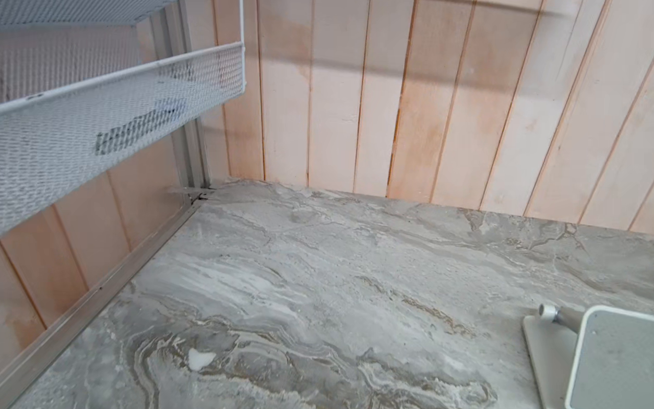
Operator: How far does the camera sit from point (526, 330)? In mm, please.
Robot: 294 millimetres
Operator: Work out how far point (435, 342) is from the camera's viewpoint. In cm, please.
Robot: 28.6 centimetres
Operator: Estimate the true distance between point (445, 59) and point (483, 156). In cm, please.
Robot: 12.9 centimetres
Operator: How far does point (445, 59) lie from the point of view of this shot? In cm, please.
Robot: 45.3 centimetres
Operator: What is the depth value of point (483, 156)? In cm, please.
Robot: 48.4 centimetres
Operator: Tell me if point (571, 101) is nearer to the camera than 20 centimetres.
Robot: no
